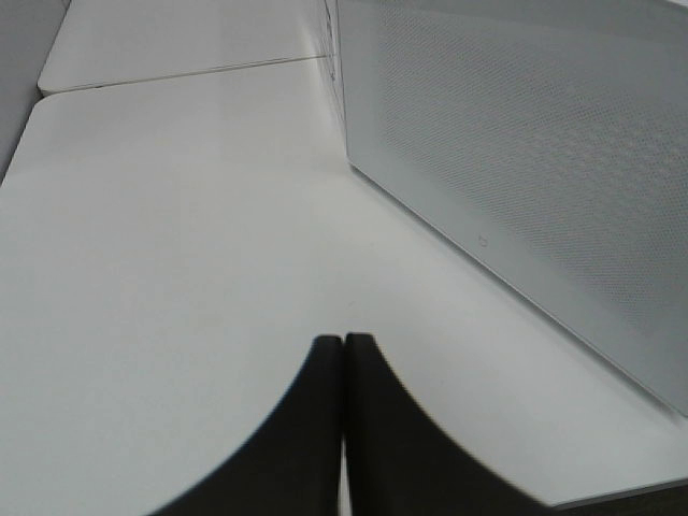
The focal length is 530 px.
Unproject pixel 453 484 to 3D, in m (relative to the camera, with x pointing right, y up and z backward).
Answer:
(0.013, -0.030, -0.065)

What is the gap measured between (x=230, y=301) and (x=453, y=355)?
0.185 metres

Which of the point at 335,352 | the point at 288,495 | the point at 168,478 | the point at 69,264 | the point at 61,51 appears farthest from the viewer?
the point at 61,51

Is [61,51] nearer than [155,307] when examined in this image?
No

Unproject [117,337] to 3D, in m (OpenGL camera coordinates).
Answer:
(-0.179, -0.082, -0.427)

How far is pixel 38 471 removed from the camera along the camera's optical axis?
36.1cm

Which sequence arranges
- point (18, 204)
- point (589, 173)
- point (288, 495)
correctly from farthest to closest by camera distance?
point (18, 204) → point (589, 173) → point (288, 495)

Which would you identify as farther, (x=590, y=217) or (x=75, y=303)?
(x=75, y=303)

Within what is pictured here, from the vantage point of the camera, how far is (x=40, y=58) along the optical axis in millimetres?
715

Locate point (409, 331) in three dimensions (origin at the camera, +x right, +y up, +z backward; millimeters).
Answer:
(52, -75, -410)

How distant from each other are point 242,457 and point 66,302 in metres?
0.443

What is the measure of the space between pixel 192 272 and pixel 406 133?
8.63 inches

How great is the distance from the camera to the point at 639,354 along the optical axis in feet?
1.132

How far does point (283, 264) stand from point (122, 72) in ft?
1.334

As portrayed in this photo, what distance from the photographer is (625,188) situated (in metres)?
0.286

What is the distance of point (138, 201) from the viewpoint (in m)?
0.531

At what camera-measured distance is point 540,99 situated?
0.989ft

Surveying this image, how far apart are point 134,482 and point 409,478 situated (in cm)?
34.6

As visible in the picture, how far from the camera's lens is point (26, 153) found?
0.598 metres

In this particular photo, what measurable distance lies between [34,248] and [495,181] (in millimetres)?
417

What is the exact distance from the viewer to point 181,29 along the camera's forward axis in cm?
76.2

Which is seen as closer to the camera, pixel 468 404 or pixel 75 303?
pixel 468 404

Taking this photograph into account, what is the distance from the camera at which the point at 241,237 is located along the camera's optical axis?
0.489 meters
